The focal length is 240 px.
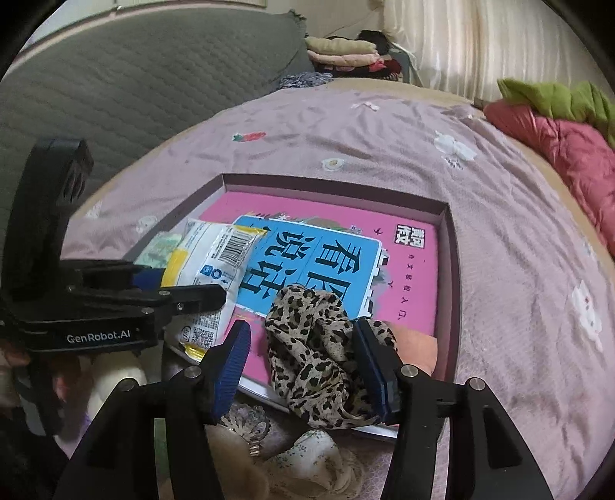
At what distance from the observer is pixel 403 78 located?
167.1 cm

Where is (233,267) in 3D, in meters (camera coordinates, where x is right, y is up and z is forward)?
(-0.051, -0.003, 0.169)

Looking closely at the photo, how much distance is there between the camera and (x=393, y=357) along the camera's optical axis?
83 mm

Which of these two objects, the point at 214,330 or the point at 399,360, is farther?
the point at 214,330

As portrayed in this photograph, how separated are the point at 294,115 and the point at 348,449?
63.0 centimetres

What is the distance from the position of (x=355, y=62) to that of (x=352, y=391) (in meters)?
1.845

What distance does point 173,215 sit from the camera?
0.259 meters

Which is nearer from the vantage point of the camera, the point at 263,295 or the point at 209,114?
the point at 263,295

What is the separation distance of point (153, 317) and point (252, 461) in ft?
0.266

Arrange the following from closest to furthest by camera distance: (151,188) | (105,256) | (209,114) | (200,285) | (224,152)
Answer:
1. (200,285)
2. (105,256)
3. (151,188)
4. (224,152)
5. (209,114)

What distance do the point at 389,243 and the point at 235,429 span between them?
7.98 inches

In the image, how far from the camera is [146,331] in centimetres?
9.2

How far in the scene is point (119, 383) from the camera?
0.195ft

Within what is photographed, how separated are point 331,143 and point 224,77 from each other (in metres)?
0.760

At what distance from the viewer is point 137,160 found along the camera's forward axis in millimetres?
510

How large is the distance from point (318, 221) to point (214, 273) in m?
0.134

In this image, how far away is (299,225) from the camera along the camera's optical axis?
25.3cm

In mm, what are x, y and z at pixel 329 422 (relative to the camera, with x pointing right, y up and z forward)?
(12, -72, 90)

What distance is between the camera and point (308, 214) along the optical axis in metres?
0.266

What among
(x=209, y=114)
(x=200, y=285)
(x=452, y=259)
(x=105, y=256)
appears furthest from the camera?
(x=209, y=114)

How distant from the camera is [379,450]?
104 millimetres

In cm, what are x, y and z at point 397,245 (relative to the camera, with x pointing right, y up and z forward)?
(9.1, 1.8, 21.9)

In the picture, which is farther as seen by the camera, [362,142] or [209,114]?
[209,114]
